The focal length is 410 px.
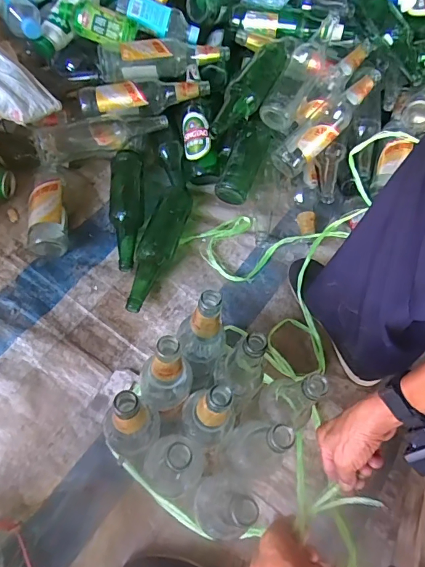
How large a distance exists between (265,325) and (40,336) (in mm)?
389

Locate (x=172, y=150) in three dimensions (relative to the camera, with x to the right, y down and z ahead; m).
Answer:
(-0.085, -0.280, 0.868)

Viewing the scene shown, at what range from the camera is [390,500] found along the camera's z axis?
63.4 centimetres

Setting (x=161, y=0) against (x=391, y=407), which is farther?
(x=161, y=0)

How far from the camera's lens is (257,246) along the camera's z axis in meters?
0.812

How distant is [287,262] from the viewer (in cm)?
83.1

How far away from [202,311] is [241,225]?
0.406m

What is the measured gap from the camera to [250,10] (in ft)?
2.925

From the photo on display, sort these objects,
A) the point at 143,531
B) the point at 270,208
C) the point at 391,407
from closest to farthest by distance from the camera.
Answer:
1. the point at 391,407
2. the point at 143,531
3. the point at 270,208

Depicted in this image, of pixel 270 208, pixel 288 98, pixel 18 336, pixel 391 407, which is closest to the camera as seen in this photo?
pixel 391 407

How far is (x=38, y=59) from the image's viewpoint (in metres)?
0.880

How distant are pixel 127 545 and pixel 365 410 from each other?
376 mm

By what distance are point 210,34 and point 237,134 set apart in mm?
273

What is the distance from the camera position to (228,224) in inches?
33.51

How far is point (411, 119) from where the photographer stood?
84.5cm

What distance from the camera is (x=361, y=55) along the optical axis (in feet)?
2.841

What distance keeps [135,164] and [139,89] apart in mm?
148

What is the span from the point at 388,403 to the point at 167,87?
73.3 cm

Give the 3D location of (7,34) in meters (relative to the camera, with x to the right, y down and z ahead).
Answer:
(-0.422, -0.512, 0.851)

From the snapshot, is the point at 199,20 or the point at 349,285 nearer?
the point at 349,285

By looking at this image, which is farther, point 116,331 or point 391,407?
point 116,331

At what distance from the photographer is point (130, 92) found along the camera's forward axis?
2.671ft

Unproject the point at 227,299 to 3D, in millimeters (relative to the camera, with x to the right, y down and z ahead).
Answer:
(28, 30, 768)
